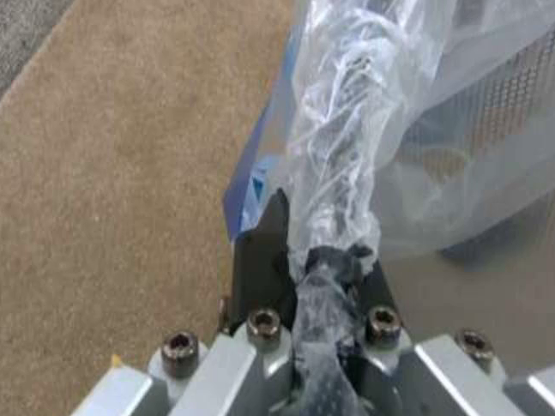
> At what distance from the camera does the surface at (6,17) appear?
50.9 cm
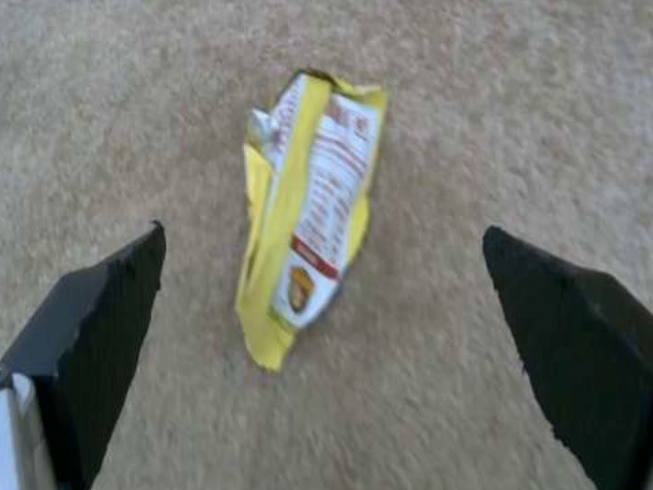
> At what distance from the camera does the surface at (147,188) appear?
21.4 cm
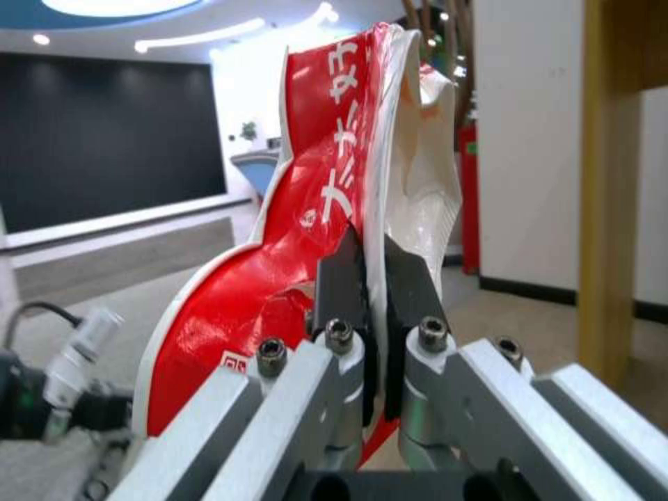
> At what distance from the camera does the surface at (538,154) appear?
128.4 cm
